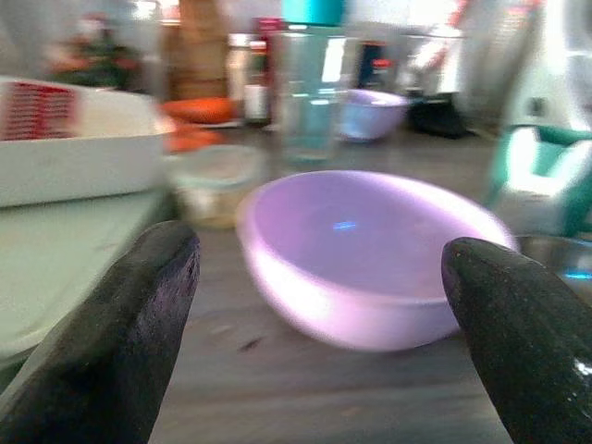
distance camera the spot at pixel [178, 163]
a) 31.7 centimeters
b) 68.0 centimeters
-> a
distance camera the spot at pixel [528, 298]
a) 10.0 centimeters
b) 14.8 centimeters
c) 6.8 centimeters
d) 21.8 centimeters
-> c
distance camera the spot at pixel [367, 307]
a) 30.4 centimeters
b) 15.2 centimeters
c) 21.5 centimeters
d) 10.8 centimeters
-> b
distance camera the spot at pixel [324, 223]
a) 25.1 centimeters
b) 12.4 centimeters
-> a
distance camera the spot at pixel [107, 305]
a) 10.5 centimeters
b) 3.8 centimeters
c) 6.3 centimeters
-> c
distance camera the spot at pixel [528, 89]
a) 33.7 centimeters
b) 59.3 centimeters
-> b
